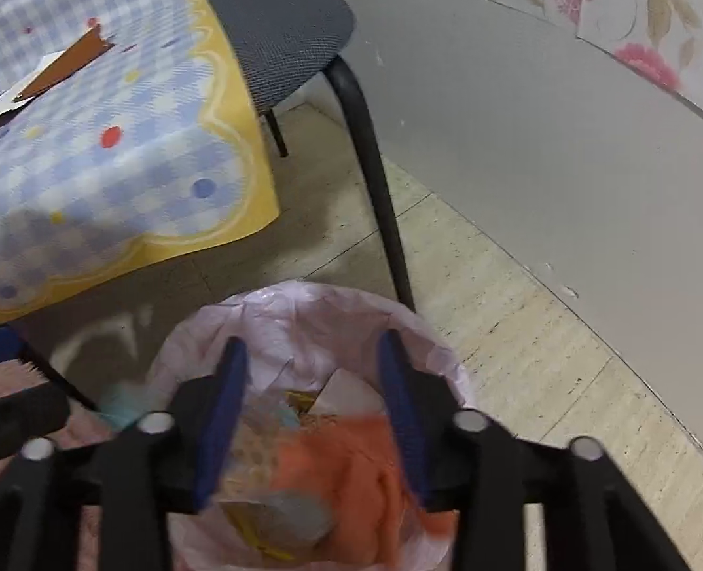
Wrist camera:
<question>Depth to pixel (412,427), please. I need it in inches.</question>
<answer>Somewhere near 3.3 in.</answer>
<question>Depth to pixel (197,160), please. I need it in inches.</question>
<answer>Somewhere near 8.6 in.</answer>
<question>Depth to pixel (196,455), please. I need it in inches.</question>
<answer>Somewhere near 2.8 in.</answer>
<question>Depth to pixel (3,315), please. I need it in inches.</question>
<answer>Somewhere near 9.0 in.</answer>
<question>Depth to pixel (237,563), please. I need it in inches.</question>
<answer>Somewhere near 9.9 in.</answer>
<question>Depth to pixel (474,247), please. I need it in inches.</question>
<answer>Somewhere near 27.2 in.</answer>
